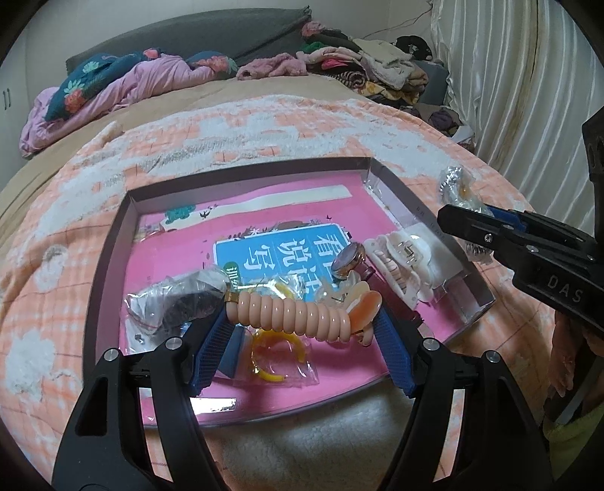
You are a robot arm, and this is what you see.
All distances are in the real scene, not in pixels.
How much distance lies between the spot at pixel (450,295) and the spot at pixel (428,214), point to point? Best guess: 8.4 cm.
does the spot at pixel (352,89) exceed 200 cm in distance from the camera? No.
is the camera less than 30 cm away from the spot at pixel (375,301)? Yes.
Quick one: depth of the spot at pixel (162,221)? Approximately 22.2 cm.
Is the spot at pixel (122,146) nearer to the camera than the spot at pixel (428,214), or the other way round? The spot at pixel (428,214) is closest.
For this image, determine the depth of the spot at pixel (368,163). The spot at pixel (368,163) sits about 28.0 cm away.
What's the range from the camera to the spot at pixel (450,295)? Maybe 18.0 cm.
